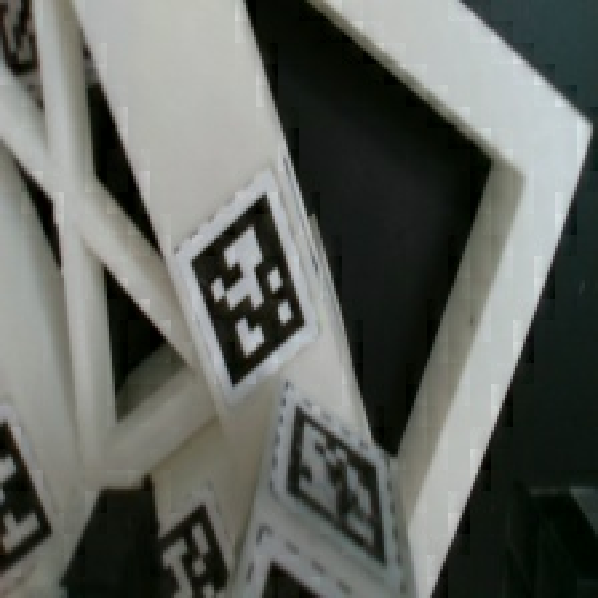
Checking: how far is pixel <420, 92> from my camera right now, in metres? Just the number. 0.177
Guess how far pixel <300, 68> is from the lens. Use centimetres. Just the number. 18.5
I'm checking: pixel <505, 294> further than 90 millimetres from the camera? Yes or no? yes
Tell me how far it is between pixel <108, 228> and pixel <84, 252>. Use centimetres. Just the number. 0.7
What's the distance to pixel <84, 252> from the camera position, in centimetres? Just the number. 10.6
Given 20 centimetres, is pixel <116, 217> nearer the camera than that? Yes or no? yes
